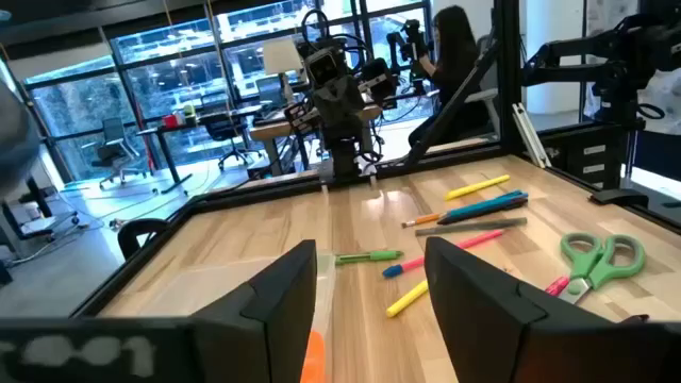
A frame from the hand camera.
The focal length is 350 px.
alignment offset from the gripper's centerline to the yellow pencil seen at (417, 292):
70 millimetres to the right; 171 millimetres down
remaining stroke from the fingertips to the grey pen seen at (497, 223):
341 millimetres
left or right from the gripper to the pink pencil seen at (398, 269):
Right
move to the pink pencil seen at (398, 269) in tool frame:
56 millimetres to the right; 173 millimetres down; 267 millimetres forward
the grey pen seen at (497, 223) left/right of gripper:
Right
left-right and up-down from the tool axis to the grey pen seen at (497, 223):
204 millimetres to the right; 146 millimetres down
